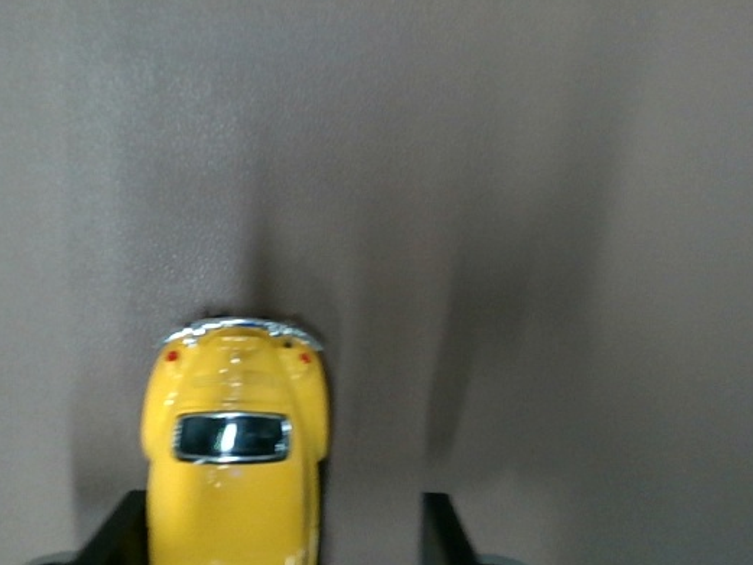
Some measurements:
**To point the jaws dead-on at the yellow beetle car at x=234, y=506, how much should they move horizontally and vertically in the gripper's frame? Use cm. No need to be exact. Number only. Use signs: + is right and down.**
[-1, -2]

